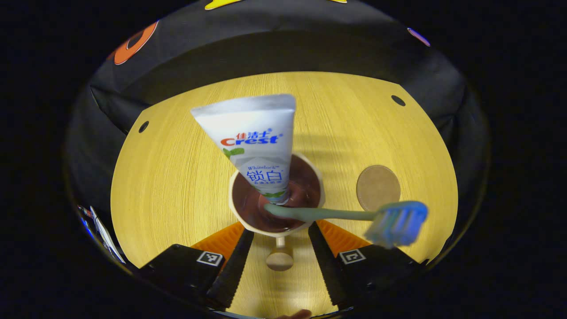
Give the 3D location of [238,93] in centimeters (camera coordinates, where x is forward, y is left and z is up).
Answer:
(28.9, 10.4, 19.0)

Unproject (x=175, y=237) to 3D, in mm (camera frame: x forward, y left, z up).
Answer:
(158, 183, -143)

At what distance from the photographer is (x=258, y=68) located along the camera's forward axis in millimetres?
293

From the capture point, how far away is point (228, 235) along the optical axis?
103 mm

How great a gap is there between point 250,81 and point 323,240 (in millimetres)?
395

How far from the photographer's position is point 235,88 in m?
0.297

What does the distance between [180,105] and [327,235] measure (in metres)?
0.463

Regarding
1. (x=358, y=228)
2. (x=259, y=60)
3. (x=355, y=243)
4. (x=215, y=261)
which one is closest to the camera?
(x=215, y=261)

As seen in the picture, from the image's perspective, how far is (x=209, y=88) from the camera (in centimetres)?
30.9

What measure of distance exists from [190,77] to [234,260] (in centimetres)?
46.7

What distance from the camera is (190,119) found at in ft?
0.877

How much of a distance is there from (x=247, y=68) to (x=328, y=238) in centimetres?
42.6

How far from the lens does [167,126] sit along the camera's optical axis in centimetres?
26.7

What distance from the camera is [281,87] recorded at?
0.290m

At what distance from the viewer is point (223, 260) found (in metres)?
0.064

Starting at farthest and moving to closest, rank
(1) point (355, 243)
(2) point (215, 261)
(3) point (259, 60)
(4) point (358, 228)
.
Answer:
(3) point (259, 60) > (4) point (358, 228) > (1) point (355, 243) > (2) point (215, 261)

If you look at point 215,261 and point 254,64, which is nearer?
point 215,261

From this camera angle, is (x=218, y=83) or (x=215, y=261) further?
(x=218, y=83)

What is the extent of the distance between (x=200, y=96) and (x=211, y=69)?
92 mm

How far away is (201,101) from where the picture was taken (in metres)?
0.291

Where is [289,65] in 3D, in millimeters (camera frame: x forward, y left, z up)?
(292, -22, 297)

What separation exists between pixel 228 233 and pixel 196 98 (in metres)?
0.383
